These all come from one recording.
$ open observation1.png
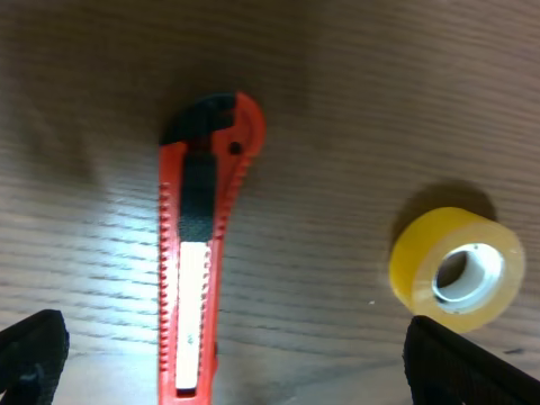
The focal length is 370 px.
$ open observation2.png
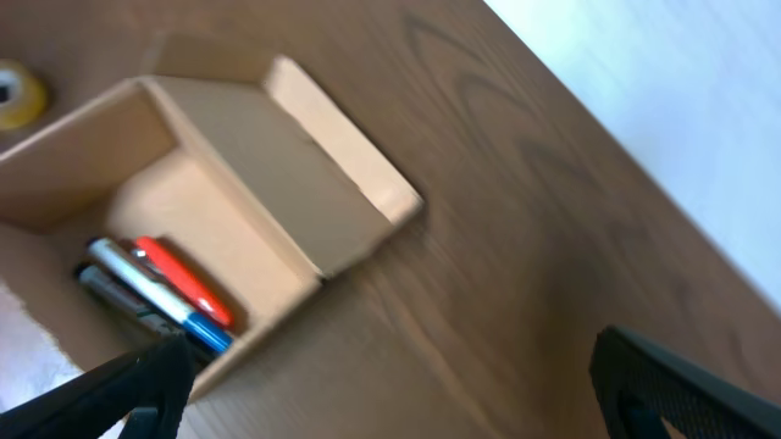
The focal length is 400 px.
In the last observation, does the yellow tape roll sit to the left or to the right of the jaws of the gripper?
left
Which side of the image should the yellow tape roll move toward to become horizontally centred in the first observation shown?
left
